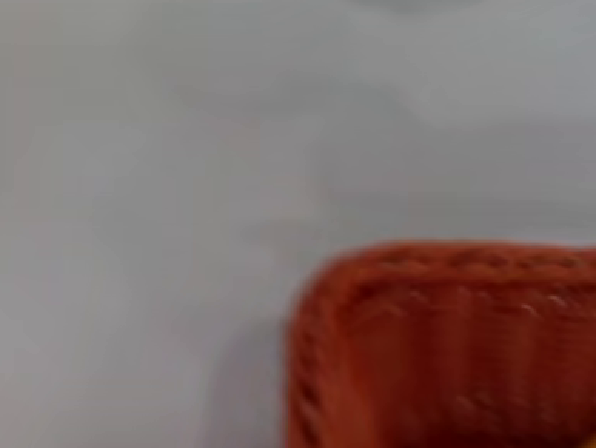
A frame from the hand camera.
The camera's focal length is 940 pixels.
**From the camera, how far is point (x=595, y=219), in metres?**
0.395 metres

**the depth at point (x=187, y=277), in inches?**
15.1 inches

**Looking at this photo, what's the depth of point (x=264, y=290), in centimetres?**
38.0 centimetres

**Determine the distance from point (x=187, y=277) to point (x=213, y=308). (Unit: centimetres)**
1.8 centimetres

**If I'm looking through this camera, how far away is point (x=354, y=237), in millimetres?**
392 millimetres

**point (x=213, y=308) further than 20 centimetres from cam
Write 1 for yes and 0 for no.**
1

